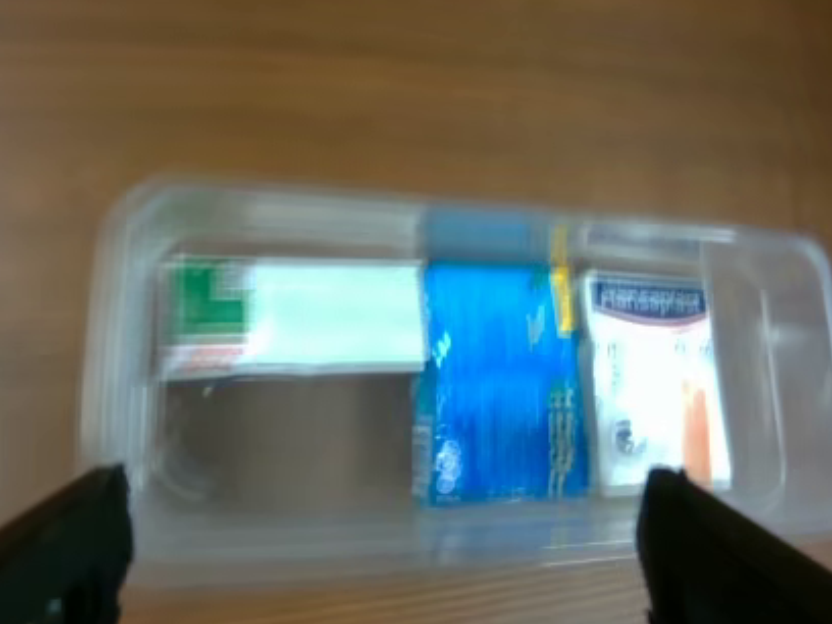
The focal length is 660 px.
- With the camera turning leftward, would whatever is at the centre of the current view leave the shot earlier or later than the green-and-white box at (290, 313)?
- Earlier.
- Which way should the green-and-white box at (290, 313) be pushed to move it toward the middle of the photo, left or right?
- Right.
